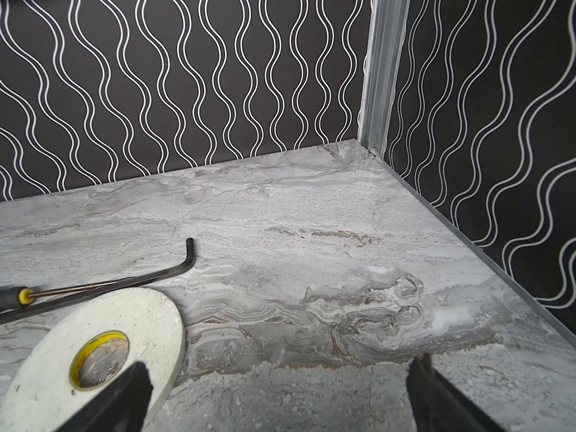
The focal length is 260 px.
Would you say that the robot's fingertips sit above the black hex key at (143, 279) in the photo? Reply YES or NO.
NO.
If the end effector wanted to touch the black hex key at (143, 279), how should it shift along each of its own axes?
The TCP reaches the black hex key at (143, 279) after a tool-frame translation of 12.8 cm left, 6.9 cm down and 14.5 cm forward.
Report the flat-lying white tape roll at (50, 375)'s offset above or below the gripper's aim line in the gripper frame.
Looking through the wrist camera, the vertical separation between the gripper's forward line and the flat-lying white tape roll at (50, 375) is 8.8 cm down.
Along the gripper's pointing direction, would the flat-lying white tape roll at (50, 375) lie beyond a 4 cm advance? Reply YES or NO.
YES
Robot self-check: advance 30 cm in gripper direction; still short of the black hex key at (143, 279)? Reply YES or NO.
NO
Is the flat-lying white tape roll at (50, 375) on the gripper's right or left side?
With the gripper as reference, the flat-lying white tape roll at (50, 375) sits to the left.
